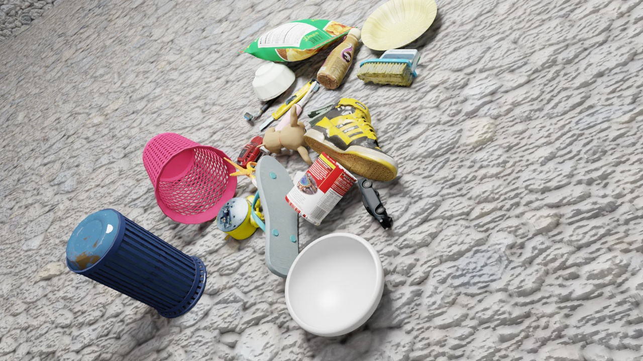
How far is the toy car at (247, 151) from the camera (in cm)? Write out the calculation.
Edges: (262, 137), (241, 166)
Physical span parallel to the image plane ≈ 8.6 cm
Apparent span = √((262 - 241)² + (166 - 137)²) = 36 px
Focal length ≈ 460 px
Depth = focal length × physical span / apparent span = 460 × 8.6 / 36 = 109.9 cm
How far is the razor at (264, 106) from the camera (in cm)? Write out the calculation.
Edges: (243, 116), (280, 96)
Physical span parallel to the image plane ≈ 10.8 cm
Apparent span = √((280 - 243)² + (116 - 96)²) = 42 px
Depth = focal length × physical span / apparent span = 460 × 10.8 / 42 = 118.3 cm
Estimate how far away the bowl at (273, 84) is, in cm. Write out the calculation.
Edges: (256, 96), (291, 70)
Physical span parallel to the image plane ≈ 11.2 cm
Apparent span = √((291 - 256)² + (96 - 70)²) = 44 px
Depth = focal length × physical span / apparent span = 460 × 11.2 / 44 = 117.1 cm
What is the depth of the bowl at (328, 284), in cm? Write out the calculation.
Edges: (334, 233), (334, 336)
Physical span parallel to the image plane ≈ 17.4 cm
Apparent span = 336 - 233 = 103 px
Depth = focal length × physical span / apparent span = 460 × 17.4 / 103 = 77.7 cm
